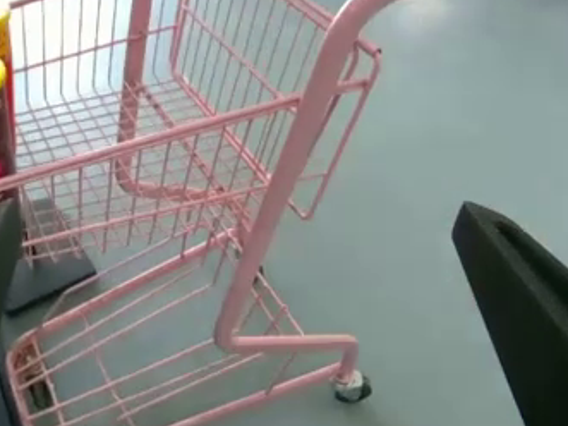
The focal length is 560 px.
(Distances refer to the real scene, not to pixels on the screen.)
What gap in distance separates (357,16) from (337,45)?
0.090 ft

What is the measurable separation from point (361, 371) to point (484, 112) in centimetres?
104.9

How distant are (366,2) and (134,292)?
92.7 cm

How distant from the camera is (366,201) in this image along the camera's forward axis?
1567 mm

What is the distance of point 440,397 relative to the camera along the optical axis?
4.006ft

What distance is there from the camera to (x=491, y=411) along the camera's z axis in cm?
121.9

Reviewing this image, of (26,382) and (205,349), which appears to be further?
(205,349)

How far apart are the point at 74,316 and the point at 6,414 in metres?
0.265

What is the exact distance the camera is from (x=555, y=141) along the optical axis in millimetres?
1857

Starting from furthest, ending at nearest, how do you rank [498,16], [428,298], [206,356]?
[498,16], [428,298], [206,356]

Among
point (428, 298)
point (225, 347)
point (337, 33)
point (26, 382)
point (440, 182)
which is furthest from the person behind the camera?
point (440, 182)

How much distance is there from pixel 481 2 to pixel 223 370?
1924 mm

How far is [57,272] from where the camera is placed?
4.011 ft

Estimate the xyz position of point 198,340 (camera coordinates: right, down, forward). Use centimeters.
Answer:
(-18.9, 27.8, 119.7)

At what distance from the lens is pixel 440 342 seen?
1.313m

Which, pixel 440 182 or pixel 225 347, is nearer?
pixel 225 347

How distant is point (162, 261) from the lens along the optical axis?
4.296ft

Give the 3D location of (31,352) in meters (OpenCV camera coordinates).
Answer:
(-0.503, 0.280, 1.052)

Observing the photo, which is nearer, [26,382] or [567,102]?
[26,382]

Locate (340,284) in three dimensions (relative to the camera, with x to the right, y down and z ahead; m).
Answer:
(0.126, 0.172, 1.376)

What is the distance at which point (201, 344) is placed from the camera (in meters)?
1.179

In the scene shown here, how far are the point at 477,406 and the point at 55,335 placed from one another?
88.7 centimetres

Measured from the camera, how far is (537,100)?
199.3cm
